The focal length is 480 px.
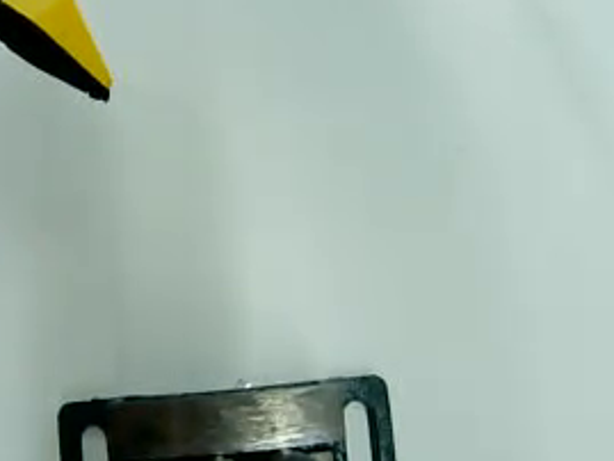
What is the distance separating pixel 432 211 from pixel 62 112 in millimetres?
197

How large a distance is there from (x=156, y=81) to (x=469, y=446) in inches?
9.43

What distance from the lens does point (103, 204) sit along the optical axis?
0.210 meters

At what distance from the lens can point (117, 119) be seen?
9.01 inches

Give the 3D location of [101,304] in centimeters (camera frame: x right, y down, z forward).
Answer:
(-8.8, 3.2, 19.3)

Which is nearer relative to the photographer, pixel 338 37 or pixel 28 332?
pixel 28 332

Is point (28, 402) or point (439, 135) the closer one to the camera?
point (28, 402)

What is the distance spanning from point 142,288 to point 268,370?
65mm

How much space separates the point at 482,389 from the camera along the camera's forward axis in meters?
0.207

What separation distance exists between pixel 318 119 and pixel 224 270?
0.095 m

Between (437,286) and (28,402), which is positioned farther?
(437,286)

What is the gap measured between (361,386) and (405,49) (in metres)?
0.198

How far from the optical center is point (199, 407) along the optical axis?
145 mm

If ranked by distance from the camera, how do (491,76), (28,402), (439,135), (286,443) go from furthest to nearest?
(491,76), (439,135), (28,402), (286,443)

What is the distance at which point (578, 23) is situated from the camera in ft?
1.109

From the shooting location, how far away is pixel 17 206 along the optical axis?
7.97 inches

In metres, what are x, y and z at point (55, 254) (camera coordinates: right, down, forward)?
(-0.113, 0.010, 0.197)

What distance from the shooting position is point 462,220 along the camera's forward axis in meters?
0.239

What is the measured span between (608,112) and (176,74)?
0.981 feet

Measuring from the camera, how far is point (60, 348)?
0.597 ft

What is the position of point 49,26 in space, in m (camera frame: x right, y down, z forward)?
(-0.075, -0.064, 0.122)

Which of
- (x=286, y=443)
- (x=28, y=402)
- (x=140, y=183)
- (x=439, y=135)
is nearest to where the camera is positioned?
(x=286, y=443)

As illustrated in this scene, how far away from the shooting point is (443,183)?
24.5cm
